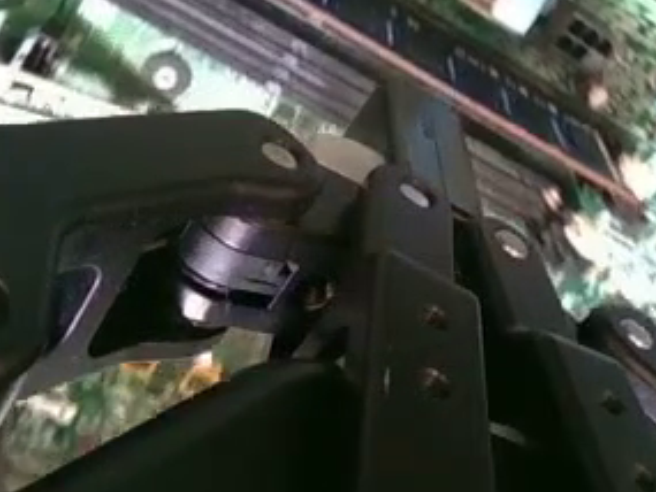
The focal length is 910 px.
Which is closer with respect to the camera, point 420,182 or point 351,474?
point 351,474

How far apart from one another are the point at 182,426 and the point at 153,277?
0.034 meters

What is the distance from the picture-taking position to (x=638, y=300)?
26.0cm

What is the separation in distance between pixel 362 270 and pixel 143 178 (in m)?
0.025

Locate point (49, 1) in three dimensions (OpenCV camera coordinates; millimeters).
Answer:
(-65, -58, 212)

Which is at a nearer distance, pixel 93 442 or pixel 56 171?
pixel 56 171

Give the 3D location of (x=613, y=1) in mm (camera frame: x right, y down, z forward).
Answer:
(67, -58, 207)

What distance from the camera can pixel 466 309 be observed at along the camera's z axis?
96 millimetres

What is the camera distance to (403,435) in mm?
75

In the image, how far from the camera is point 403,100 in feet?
0.490

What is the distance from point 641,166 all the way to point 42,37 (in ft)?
0.484

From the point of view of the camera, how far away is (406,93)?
15.1cm

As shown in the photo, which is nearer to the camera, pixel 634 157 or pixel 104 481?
pixel 104 481

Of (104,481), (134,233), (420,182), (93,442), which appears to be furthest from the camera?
(93,442)

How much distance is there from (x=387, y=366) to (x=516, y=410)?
2.1 cm

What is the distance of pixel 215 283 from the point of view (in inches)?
4.28

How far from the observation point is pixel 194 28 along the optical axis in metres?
0.210

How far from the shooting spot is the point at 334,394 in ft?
0.286

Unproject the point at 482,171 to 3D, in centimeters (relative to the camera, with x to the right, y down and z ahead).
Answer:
(3.9, -1.9, 22.9)

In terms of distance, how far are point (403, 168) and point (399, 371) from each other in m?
0.051

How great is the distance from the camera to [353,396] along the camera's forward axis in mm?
81

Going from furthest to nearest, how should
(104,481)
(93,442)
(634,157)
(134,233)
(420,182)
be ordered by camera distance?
(93,442) → (634,157) → (420,182) → (134,233) → (104,481)
